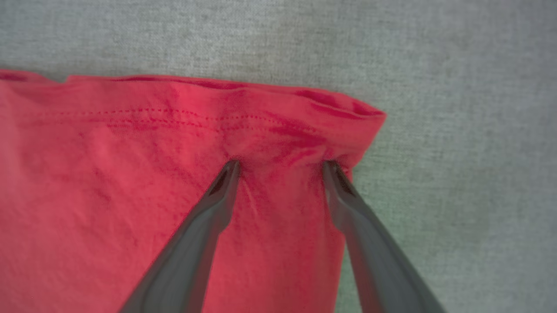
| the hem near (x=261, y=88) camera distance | 0.09 m |
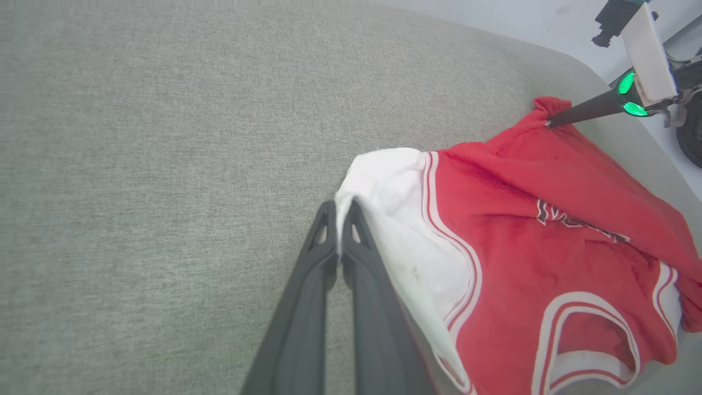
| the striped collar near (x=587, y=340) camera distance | 0.19 m |
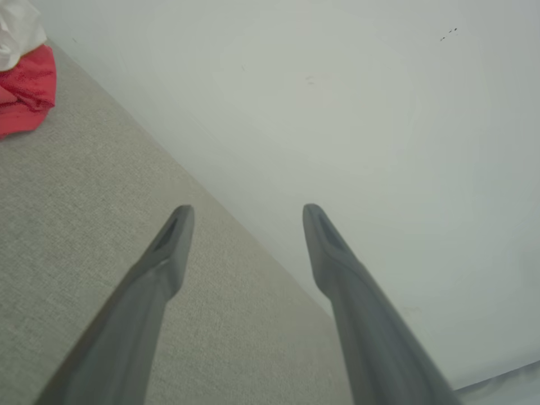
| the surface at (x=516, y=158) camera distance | 0.63 m |
